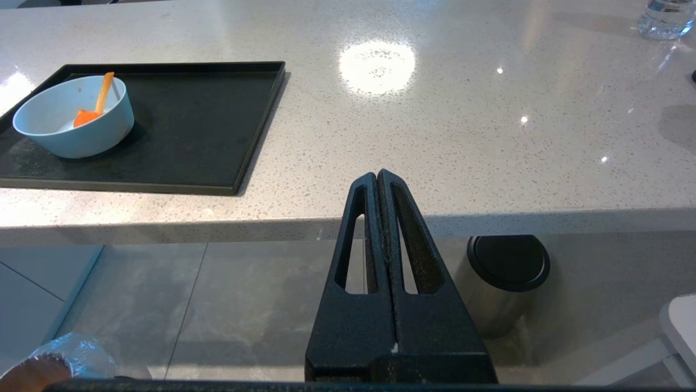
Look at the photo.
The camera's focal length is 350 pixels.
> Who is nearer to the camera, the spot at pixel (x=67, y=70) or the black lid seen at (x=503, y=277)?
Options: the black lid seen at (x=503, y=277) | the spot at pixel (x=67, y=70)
the spot at pixel (x=67, y=70)
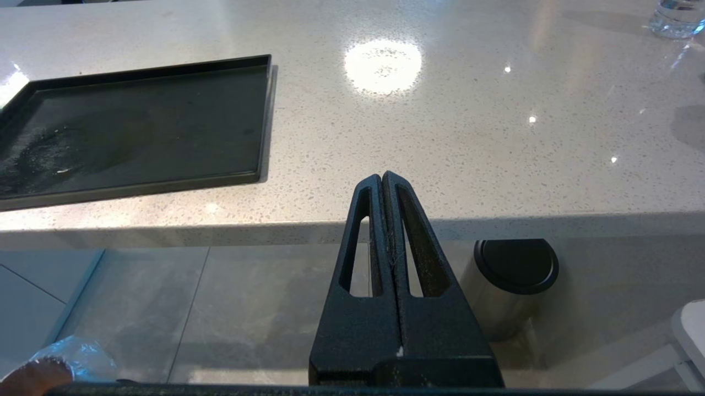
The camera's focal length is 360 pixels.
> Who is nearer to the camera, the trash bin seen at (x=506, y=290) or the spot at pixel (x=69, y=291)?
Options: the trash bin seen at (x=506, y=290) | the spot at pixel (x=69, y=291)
the trash bin seen at (x=506, y=290)
